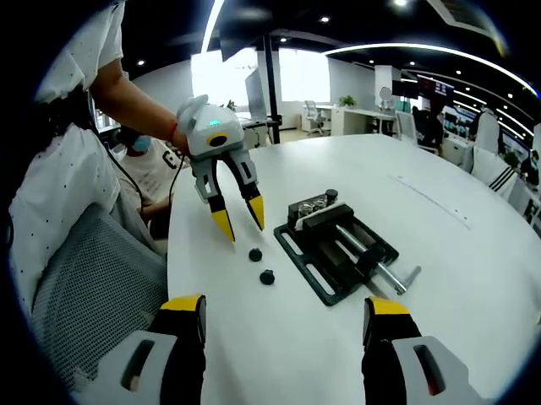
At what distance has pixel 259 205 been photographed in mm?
260

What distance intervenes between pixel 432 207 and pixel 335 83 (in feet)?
18.22

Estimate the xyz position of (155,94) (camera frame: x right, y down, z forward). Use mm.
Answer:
(-2954, -2845, 2837)

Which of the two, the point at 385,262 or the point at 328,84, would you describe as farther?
the point at 328,84

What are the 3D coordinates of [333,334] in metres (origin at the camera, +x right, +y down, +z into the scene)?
(0.056, 0.125, 0.147)

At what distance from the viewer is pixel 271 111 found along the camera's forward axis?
0.85m

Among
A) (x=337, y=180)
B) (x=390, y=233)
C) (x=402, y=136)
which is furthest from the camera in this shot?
(x=402, y=136)

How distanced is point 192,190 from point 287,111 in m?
4.79

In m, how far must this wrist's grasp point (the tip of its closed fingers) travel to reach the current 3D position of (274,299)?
0.08

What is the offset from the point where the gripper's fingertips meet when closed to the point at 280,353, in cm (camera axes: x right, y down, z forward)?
(-0.3, 7.7, 1.0)

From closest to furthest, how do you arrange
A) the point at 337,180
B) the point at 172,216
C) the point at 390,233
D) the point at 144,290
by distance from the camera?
the point at 144,290 → the point at 390,233 → the point at 172,216 → the point at 337,180

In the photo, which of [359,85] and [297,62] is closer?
[297,62]

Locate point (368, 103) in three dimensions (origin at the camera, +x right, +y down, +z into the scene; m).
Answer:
(3.012, -3.661, 4.607)

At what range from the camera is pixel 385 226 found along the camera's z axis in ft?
0.90

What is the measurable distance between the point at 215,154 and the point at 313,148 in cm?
50.9

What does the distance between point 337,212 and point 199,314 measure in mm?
217

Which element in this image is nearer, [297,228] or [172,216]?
[297,228]

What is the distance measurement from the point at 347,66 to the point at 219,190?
6.19 m

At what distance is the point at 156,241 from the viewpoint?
36.68 inches

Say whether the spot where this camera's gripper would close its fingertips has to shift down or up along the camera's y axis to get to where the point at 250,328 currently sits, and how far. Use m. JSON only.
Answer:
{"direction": "down", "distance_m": 0.062}

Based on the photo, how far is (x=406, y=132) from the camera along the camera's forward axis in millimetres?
1591

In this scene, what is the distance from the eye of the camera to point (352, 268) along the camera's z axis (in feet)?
0.63

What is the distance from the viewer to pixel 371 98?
452.8 cm

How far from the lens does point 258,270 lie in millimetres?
227

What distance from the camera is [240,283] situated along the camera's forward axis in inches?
8.29

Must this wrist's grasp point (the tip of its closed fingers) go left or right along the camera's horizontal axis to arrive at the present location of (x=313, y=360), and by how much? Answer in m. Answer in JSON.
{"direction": "right", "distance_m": 0.029}

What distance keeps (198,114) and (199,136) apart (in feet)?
0.11
